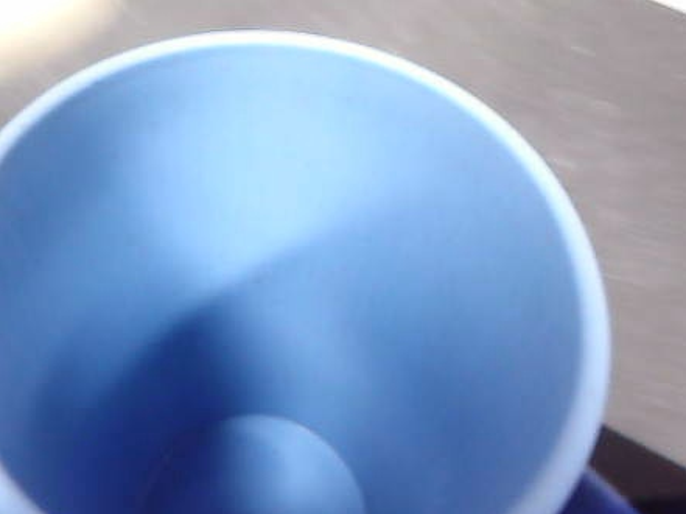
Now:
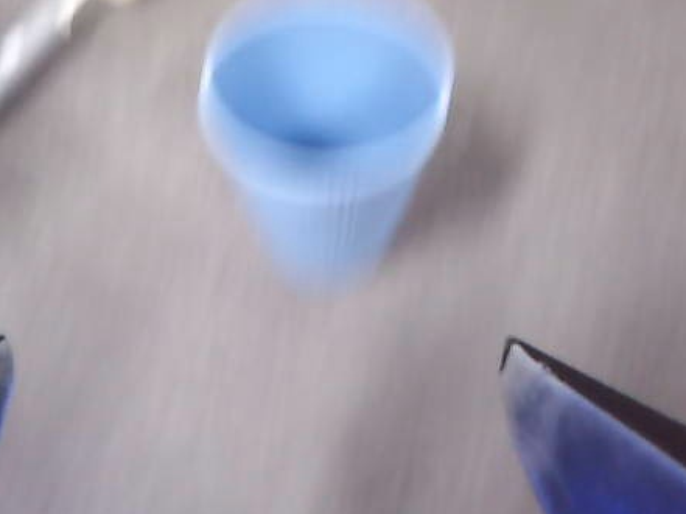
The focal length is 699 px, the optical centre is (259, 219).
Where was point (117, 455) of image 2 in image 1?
out of view
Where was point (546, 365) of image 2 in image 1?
on the gripper
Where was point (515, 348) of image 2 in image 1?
on the gripper
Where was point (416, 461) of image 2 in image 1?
out of view
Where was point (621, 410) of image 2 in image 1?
on the gripper
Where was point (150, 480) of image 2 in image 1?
out of view
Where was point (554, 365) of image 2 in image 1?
on the gripper
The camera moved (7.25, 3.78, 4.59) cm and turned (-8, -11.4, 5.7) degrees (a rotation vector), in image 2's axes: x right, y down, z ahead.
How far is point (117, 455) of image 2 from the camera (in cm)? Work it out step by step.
In image 1: out of view, so can't triangulate
Depth by eye ~ 27.9 cm
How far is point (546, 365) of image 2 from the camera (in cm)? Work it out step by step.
In image 1: it moves with the camera, so can't triangulate
Depth by eye ~ 9.9 cm
